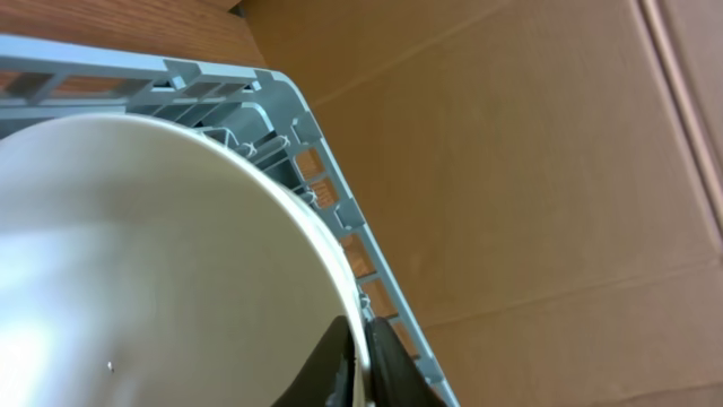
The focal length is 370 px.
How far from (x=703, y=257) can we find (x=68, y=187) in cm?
59.3

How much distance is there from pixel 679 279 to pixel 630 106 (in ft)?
0.72

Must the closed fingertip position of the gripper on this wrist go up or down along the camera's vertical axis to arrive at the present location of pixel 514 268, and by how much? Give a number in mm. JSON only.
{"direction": "down", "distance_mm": 57}

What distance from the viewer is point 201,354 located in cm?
12.7

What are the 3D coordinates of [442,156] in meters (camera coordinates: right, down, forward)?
(0.115, -0.062, 0.501)

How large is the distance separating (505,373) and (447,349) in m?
0.09

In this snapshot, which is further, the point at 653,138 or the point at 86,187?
the point at 653,138

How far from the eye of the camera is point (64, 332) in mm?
115

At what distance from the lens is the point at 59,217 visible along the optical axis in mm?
110

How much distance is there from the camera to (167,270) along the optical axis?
0.413ft

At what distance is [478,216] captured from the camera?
19.83 inches

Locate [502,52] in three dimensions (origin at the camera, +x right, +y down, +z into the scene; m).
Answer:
(0.176, -0.183, 0.446)

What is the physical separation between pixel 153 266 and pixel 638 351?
0.59 meters

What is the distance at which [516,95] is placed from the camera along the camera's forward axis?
1.483 feet

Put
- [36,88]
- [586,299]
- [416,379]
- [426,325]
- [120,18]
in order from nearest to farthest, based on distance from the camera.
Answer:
1. [416,379]
2. [36,88]
3. [120,18]
4. [586,299]
5. [426,325]

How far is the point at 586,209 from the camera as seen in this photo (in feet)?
1.50

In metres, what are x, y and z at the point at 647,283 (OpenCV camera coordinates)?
(0.363, 0.102, 0.454)

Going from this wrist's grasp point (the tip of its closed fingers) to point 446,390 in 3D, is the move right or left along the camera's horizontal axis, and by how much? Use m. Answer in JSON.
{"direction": "right", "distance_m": 0.095}

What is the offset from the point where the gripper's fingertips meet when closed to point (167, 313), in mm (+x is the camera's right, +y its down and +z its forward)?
(-66, 4, 32)

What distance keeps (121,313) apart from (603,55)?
1.656 ft

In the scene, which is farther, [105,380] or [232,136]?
[232,136]

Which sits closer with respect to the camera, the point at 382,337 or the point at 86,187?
the point at 382,337

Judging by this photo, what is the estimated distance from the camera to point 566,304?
0.49m

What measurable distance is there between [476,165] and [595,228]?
6.59 inches

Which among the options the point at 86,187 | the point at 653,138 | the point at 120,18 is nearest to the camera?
the point at 86,187

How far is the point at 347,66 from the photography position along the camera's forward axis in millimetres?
515

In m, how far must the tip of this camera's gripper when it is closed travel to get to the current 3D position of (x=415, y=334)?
0.31
